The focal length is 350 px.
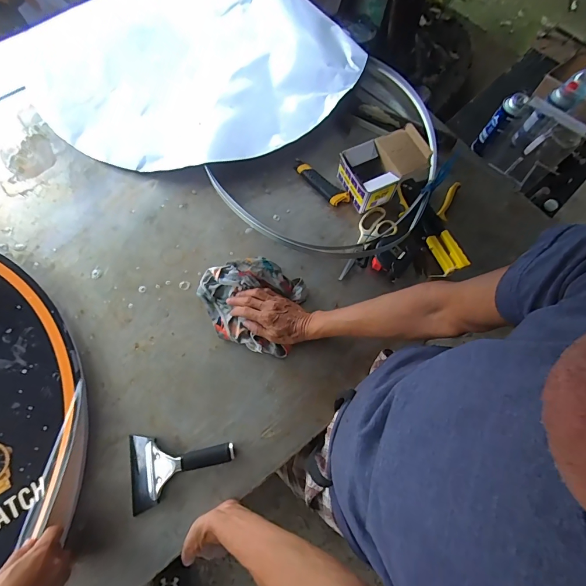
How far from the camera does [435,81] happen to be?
181.8 cm

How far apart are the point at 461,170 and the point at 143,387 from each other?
2.727ft

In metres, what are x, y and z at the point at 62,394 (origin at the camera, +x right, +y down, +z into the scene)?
(-0.403, 0.176, 0.618)

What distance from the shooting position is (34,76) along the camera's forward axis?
0.876 metres

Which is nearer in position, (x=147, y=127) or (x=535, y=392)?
(x=535, y=392)

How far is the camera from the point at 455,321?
1.489ft

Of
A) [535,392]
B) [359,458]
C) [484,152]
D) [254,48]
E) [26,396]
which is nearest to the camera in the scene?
[535,392]

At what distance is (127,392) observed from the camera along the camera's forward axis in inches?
25.32

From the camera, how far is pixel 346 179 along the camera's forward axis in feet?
2.525

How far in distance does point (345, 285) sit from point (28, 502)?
65.3cm

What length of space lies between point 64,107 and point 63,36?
257mm

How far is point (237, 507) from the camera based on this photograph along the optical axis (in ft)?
1.828

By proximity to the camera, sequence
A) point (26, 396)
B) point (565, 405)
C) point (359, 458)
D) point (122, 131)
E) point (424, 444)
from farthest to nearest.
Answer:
point (122, 131) → point (26, 396) → point (359, 458) → point (424, 444) → point (565, 405)

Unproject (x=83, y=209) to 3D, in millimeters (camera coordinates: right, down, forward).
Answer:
(-451, -180, 762)

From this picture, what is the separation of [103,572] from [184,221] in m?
0.628

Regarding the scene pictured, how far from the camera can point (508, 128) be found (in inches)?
37.98

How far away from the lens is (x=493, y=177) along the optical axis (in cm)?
85.9

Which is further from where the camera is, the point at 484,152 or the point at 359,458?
the point at 484,152

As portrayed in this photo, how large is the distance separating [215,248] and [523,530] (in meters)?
0.659

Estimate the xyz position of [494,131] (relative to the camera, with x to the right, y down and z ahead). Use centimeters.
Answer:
(56.6, -45.3, 99.6)

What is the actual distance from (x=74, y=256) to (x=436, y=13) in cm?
244.6

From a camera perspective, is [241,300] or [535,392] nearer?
[535,392]

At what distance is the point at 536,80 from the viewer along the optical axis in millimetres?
1258
